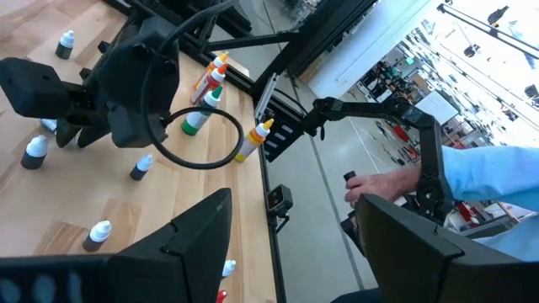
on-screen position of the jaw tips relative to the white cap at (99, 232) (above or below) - Above.
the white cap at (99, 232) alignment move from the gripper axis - Left by 18.8 cm, then down by 11.5 cm.
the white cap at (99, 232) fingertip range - 25.9 cm.
